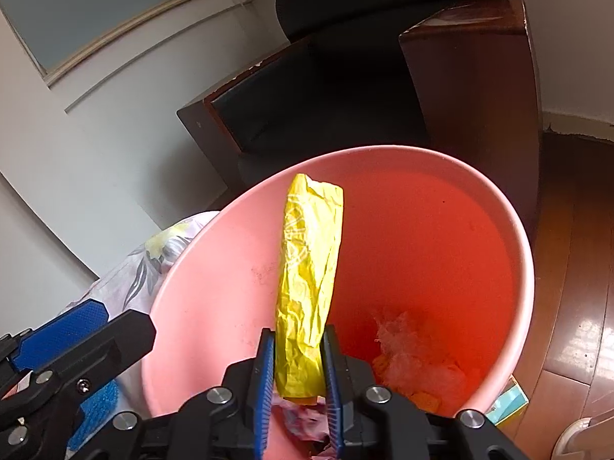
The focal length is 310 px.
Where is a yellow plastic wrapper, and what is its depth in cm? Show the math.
Pixel: (313, 209)
Edges: (279, 285), (332, 290)
Apparent size = √((332 - 279)² + (290 - 285)²) = 53 px
Actual size ≈ 2.0 cm
Depth = focal length · actual size / apparent size = 310 · 2.0 / 53 = 11.7 cm
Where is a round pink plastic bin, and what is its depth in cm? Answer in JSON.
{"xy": [434, 243], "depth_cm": 21.1}
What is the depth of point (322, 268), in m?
0.117
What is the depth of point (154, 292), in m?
0.283
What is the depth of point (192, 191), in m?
1.315
